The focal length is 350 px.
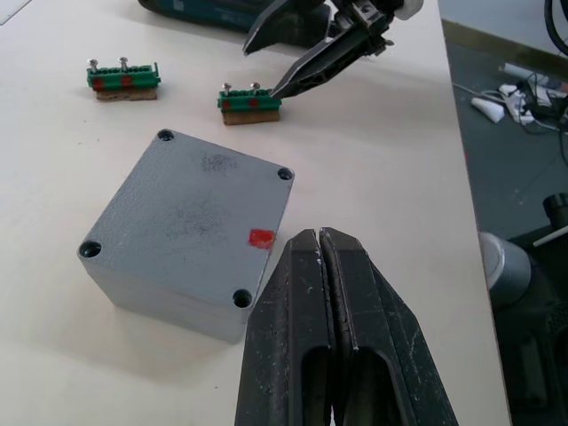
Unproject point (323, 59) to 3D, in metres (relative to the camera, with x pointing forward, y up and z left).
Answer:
(0.236, 0.104, -0.026)

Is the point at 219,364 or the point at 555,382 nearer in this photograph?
the point at 219,364

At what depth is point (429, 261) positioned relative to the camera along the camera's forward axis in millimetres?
218

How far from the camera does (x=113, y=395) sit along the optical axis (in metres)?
0.151

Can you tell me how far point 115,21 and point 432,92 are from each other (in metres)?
0.284

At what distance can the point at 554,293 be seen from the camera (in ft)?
1.101

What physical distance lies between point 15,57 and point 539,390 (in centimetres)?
47.7

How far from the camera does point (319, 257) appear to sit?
76mm

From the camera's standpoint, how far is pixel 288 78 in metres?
0.241

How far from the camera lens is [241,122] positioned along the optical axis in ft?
0.832

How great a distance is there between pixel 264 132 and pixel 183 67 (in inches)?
3.62

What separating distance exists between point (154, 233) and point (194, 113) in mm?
141

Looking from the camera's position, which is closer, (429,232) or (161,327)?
(161,327)

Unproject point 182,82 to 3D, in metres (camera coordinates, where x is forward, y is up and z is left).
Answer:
(0.268, 0.099, 0.080)

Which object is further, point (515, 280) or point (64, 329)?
point (515, 280)

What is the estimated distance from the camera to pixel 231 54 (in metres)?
0.296

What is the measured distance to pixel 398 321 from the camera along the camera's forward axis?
0.212 ft

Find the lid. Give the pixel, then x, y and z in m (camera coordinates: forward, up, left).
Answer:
(182,217), at (0.146, -0.003, 0.043)
